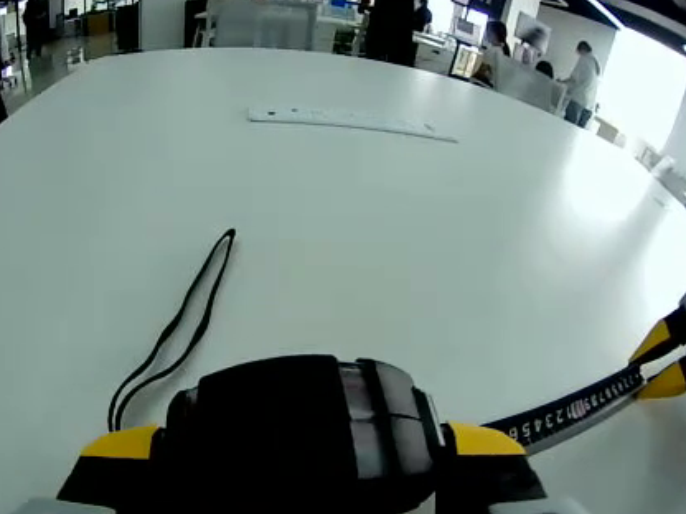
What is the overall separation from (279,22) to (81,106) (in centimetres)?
119.9

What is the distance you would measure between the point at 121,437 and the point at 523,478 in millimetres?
111

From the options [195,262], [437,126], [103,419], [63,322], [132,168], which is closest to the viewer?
[103,419]

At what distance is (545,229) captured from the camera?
0.34m

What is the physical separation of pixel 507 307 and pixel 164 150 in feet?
1.10

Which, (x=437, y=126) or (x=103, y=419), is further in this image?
(x=437, y=126)

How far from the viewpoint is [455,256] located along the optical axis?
0.26 meters

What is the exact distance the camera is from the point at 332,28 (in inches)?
99.30

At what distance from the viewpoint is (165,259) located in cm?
19.9

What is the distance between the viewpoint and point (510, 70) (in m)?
1.19

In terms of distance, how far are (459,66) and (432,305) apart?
3573mm

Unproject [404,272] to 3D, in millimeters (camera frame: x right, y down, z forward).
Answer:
(42, 10, 233)

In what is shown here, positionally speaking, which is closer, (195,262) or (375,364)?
(375,364)

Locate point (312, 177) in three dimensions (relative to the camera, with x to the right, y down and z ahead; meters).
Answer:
(-0.027, -0.072, 0.305)

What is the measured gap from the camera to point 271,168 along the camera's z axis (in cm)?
30.3

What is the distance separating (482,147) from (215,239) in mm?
427

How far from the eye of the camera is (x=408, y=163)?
1.204ft

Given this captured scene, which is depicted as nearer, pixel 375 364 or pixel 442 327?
pixel 375 364

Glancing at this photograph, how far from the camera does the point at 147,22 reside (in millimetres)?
3458

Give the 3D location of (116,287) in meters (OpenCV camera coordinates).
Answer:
(-0.134, 0.017, 0.174)

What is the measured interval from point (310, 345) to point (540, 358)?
0.15 m

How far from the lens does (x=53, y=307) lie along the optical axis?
5.97 inches

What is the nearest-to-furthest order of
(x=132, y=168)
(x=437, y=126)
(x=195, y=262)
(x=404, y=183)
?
(x=195, y=262), (x=132, y=168), (x=404, y=183), (x=437, y=126)
